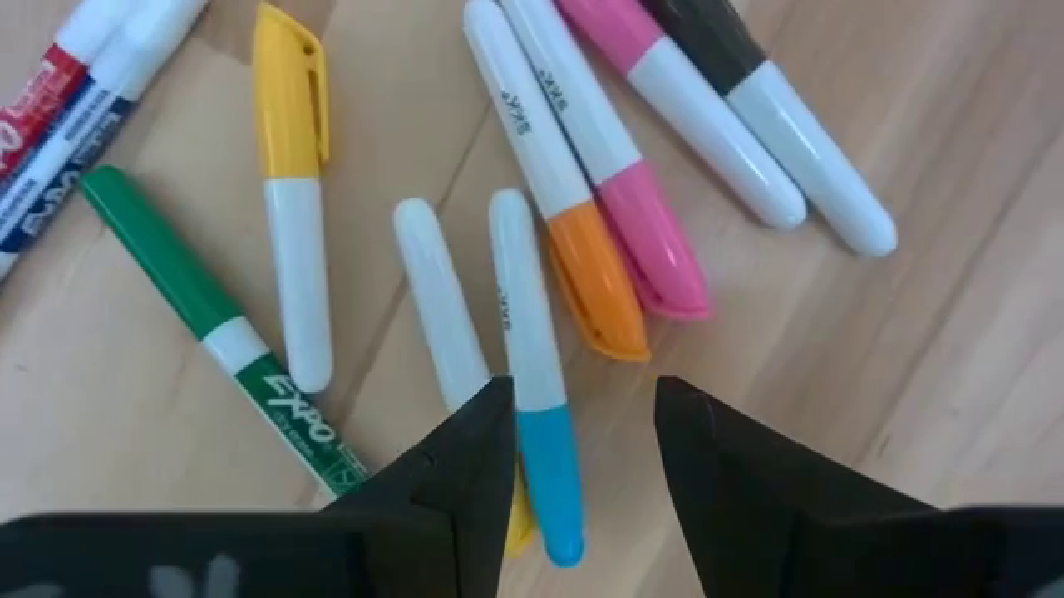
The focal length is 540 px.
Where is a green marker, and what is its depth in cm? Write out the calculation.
Location: (223, 331)
Endpoints: (203, 346), (242, 315)
Span in pixels = sqrt((242 - 203)^2 + (346 - 315)^2) = 50 px
Actual span: about 1.2 cm
Depth = focal length * actual span / span in pixels = 540 * 1.2 / 50 = 13.0 cm
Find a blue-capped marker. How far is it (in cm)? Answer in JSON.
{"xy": [544, 424], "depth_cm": 12.5}
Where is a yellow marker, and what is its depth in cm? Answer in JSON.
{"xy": [290, 55], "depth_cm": 11.9}
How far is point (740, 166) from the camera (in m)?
0.119
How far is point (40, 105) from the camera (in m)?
0.121
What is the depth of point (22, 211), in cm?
12.6
